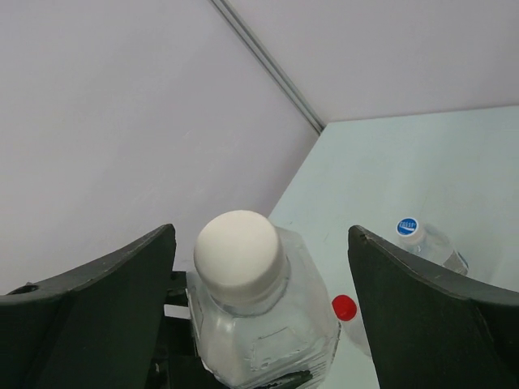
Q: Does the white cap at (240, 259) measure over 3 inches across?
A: no
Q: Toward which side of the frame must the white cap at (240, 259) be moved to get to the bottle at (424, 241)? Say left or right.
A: right
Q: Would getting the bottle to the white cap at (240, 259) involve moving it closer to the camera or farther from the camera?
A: closer
